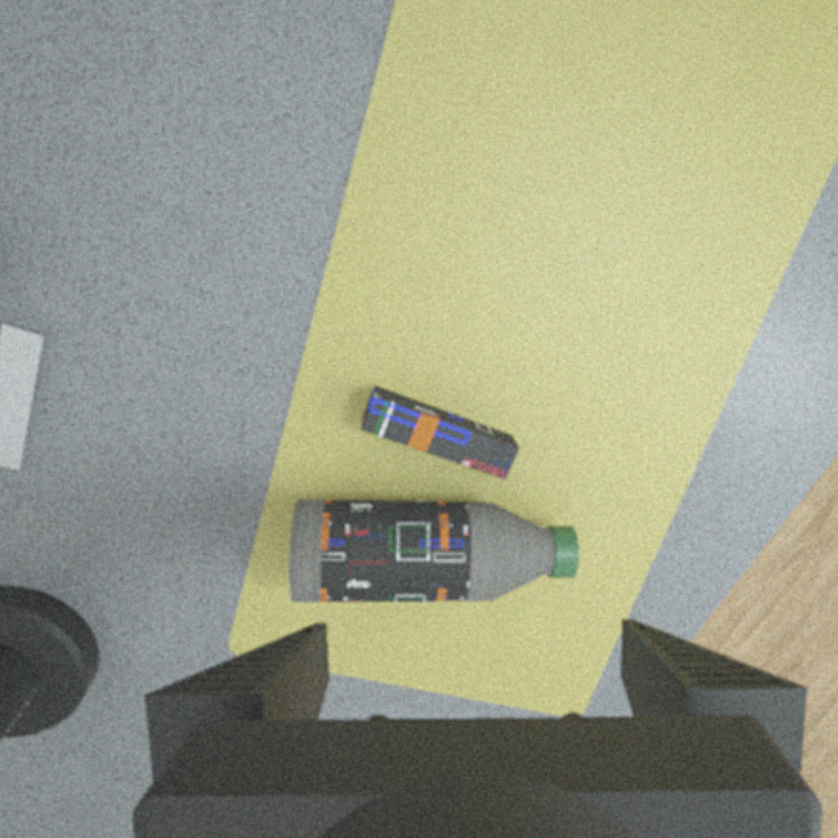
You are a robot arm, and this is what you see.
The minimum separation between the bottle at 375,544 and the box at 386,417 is 1.5cm.
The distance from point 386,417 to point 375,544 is 6.5cm.
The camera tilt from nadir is 17°.
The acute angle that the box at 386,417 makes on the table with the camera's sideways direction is 21°.
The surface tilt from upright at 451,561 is 73°.
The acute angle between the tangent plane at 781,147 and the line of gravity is 90°.
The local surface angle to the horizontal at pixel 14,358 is 0°.
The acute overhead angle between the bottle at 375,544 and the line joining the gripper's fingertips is 5°.
